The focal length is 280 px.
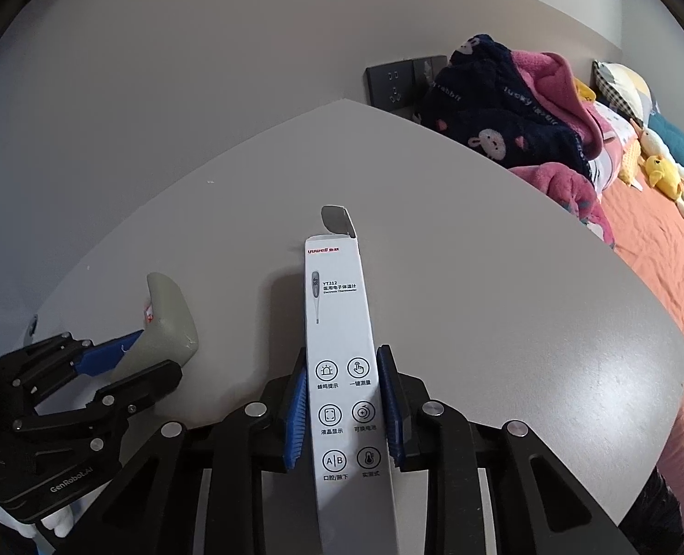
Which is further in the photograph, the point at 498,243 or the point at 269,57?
the point at 269,57

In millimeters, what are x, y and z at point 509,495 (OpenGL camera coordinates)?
(43, -55, -46)

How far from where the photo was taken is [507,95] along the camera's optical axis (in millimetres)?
264

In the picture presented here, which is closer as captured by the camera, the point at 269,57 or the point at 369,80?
the point at 269,57

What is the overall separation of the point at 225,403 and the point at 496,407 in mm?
142

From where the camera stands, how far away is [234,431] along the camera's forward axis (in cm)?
6.7

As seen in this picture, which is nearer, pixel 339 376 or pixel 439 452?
pixel 439 452

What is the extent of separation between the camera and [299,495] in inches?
4.07

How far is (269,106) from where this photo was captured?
0.998 feet

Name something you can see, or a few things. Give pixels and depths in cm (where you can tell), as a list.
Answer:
- orange sheet (658, 252)
- dark wall socket (391, 89): 36.5 cm
- long white thermometer box (341, 354): 10.4 cm

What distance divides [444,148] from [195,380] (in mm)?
274

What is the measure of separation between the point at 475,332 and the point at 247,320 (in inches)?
5.17

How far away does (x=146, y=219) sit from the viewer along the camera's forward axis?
0.870 ft

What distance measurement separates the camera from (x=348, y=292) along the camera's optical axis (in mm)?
120

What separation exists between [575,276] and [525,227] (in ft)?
0.166

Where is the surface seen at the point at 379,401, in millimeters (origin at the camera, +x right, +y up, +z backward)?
(13, -44, -94)

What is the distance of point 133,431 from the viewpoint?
0.423ft

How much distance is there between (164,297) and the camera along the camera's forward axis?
14.3 centimetres
